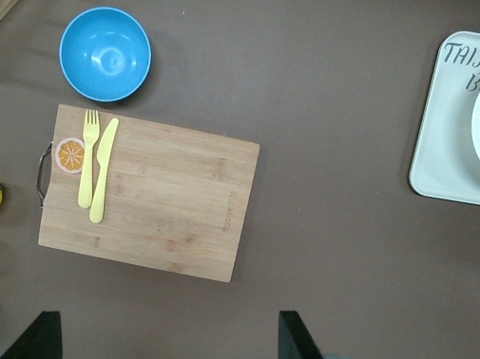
Q: Does the orange at <71, 147> measure less than 0.8 in in width? Write 1 for yes and 0 for no.
A: 0
Q: Left or right: which way does the white plate at <448, 170> travel to reach the orange at <71, 147> in this shot?
A: left
